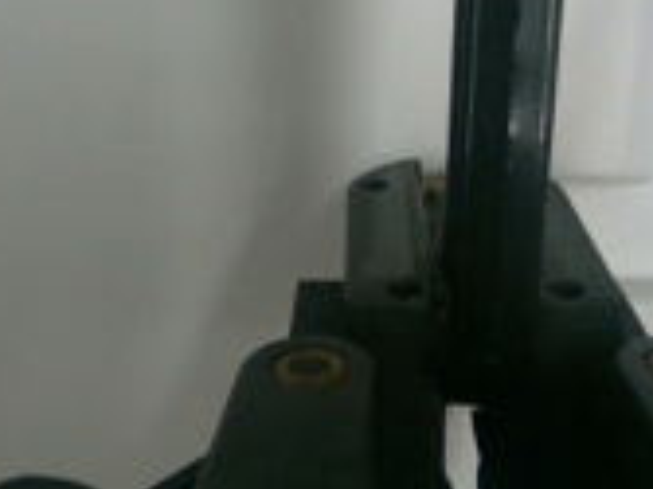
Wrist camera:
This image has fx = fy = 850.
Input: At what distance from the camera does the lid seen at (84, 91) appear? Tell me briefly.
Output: 6.1 in or so.
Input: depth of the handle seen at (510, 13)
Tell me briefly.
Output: Looks like 3.0 in.
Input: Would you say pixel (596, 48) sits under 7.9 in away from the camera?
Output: yep
